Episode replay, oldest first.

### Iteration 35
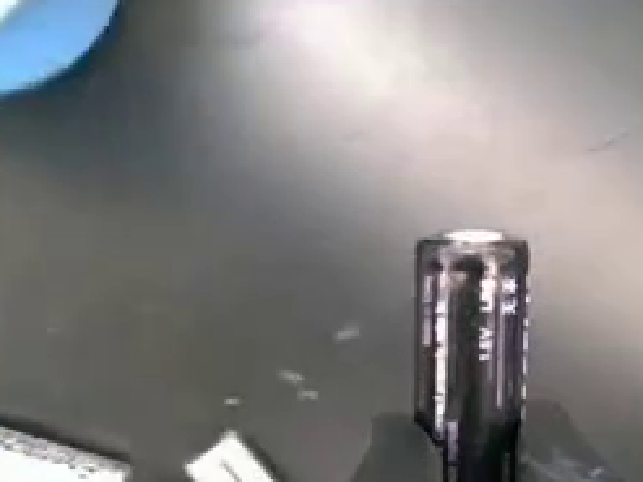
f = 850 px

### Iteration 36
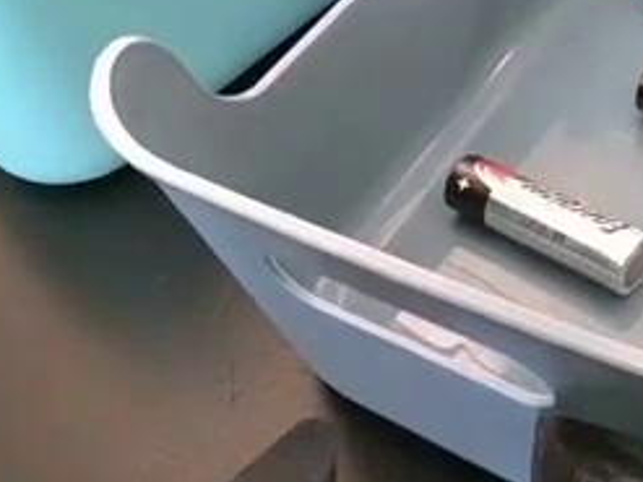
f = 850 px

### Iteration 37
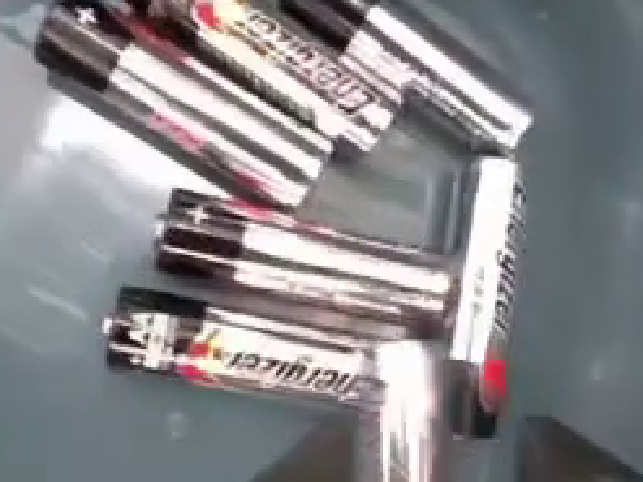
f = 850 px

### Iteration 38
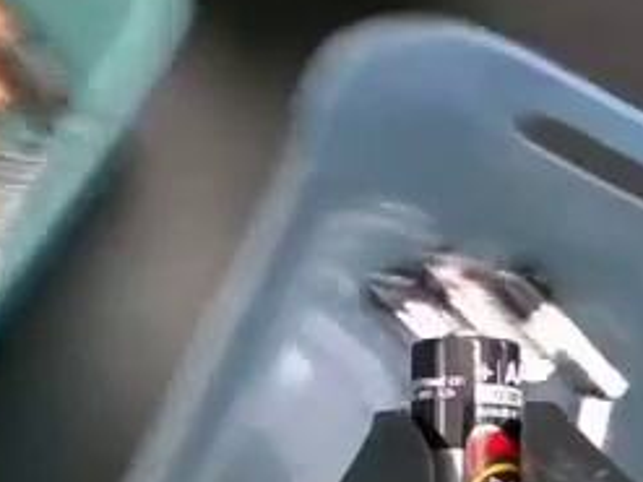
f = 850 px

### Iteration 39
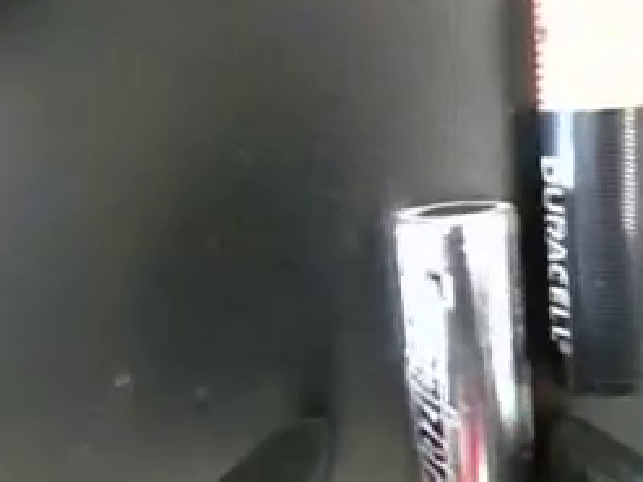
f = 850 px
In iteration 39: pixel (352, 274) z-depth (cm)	10
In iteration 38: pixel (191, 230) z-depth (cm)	26
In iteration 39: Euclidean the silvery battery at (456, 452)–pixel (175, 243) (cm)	4
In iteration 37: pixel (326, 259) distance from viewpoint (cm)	14
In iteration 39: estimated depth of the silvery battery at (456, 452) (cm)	10
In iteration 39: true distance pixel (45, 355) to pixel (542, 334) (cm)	6
